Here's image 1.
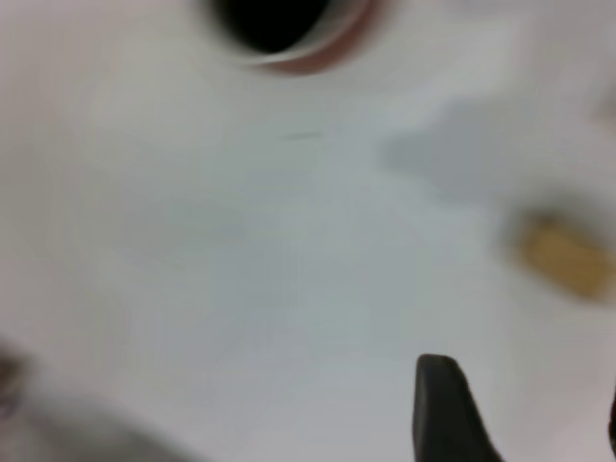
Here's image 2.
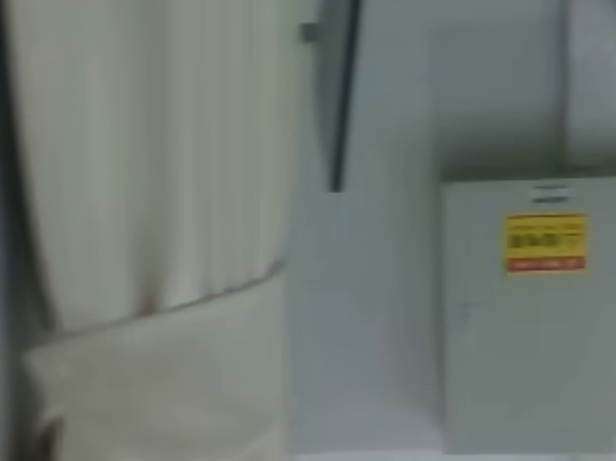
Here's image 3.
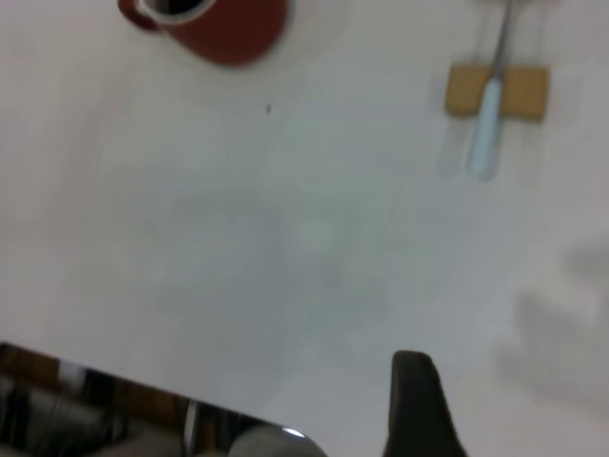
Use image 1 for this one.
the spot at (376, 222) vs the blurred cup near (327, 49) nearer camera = The blurred cup near (327, 49).
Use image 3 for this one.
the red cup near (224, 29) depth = 42.2 cm.
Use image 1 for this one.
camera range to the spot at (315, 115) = 35.8 cm.
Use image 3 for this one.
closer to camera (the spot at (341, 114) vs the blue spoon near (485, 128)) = The blue spoon near (485, 128).
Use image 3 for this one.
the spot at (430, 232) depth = 41.6 cm.
